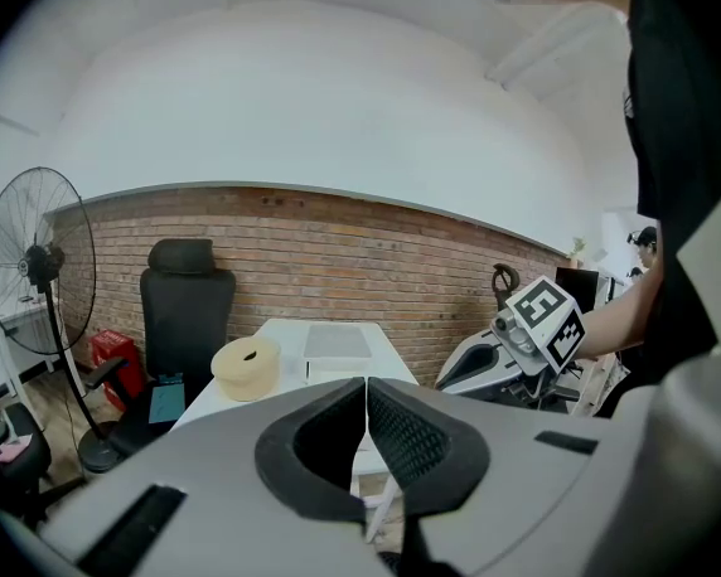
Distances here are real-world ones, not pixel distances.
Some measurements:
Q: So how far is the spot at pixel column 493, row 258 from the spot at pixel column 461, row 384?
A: 141.9 centimetres
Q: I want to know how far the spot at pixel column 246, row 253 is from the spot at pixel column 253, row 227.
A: 14.6 centimetres
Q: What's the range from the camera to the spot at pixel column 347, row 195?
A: 89.1 centimetres
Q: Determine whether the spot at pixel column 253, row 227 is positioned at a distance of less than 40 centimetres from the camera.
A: no
